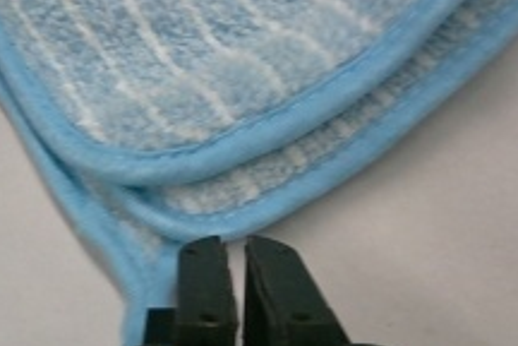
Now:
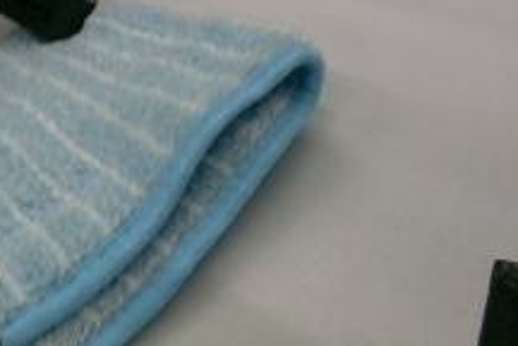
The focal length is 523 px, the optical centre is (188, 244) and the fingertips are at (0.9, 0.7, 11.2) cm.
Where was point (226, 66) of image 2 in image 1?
out of view
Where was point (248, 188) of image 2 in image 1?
[494, 47]
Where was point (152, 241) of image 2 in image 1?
[375, 88]
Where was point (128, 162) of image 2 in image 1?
out of view
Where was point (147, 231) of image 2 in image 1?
[378, 73]
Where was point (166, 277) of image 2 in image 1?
[382, 132]
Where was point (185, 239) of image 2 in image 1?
[410, 93]
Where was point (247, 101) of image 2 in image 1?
out of view
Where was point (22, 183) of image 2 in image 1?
[218, 1]
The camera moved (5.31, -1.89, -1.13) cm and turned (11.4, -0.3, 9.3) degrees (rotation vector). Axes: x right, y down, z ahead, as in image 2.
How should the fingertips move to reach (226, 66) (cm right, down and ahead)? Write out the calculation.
Match in image 1: out of view, so can't triangulate
Depth by eye ≈ 15.5 cm
Right of the camera = (x - centre x) × depth / focal length = (226 - 188) × 15.5 / 523 = 1.1 cm
Down from the camera = (y - centre y) × depth / focal length = (66 - 244) × 15.5 / 523 = -5.3 cm
Offset = (right, down, depth) - fingertips = (1.1, -5.3, 15.5) - (0.9, 0.7, 11.2) = (0.2, -6.0, 4.3) cm
Is that point where the fingertips would close? no
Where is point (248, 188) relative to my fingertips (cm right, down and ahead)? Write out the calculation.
Match in image 1: (494, 47)
Lens distortion: small
Corrected for the turn = (494, 47) rotated by (-11.4, 0.3, -9.3) degrees = (453, 115)
Disparity in x = 453 - 248 = 205 px
Pixels from centre = 453 - 188 = 265 px
Depth = (focal length × move right - pixels from centre × move ahead) / disparity = (523 × 5.31 - 265 × (-1.13)) / 205 = (2777.13 - (-299.45)) / 205 = 3076.58 / 205 = 15.0 cm
Right of the camera = (x - centre x) × depth / focal length = (248 - 188) × 15.0 / 523 = 1.7 cm
Down from the camera = (y - centre y) × depth / focal length = (188 - 244) × 15.0 / 523 = -1.6 cm
Offset = (right, down, depth) - fingertips = (1.7, -1.6, 15.0) - (0.9, 0.7, 11.2) = (0.8, -2.3, 3.8) cm
Is that point where the fingertips would close? no
